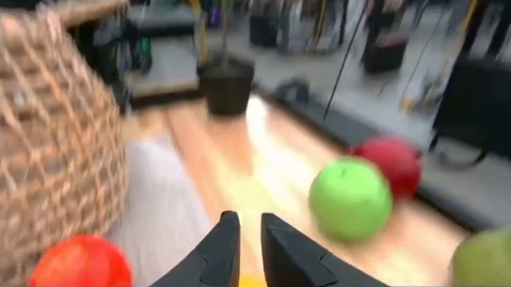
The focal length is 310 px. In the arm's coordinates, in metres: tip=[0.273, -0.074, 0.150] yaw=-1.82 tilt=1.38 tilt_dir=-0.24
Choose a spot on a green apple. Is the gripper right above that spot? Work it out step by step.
Green apple: pixel (352, 199)
Spot straight below the gripper: below the picture
Error right in the picture ≈ 0.105 m
Error up in the picture ≈ 0.152 m
Picture right, in the arm's axes = (cos(yaw), sin(yaw)) = (cos(-1.82), sin(-1.82)) = (-0.247, -0.969)
Picture up, in the arm's axes = (-sin(yaw), cos(yaw)) = (0.969, -0.247)
Move = error right × picture right + error up × picture up = 0.105 × (-0.247, -0.969) + 0.152 × (0.969, -0.247) = (0.121, -0.139) m
New position = tip + move = (0.273, -0.074) + (0.121, -0.139) = (0.394, -0.213) m
Distance to move = √(0.121² + (-0.139)²) = 0.184 m
Lined up (within 0.02 m)? 0.184 ≥ 0.02, so no
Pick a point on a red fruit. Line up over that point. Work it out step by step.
Red fruit: pixel (388, 162)
Spot straight below the gripper: below the picture
Error right in the picture ≈ 0.164 m
Error up in the picture ≈ 0.211 m
Picture right, in the arm's axes = (cos(yaw), sin(yaw)) = (cos(-1.82), sin(-1.82)) = (-0.247, -0.969)
Picture up, in the arm's axes = (-sin(yaw), cos(yaw)) = (0.969, -0.247)
Move = error right × picture right + error up × picture up = 0.164 × (-0.247, -0.969) + 0.211 × (0.969, -0.247) = (0.164, -0.211) m
New position = tip + move = (0.273, -0.074) + (0.164, -0.211) = (0.437, -0.285) m
Distance to move = √(0.164² + (-0.211)²) = 0.267 m
Lined up to begin with (within 0.02 m)? 0.267 ≥ 0.02, so no
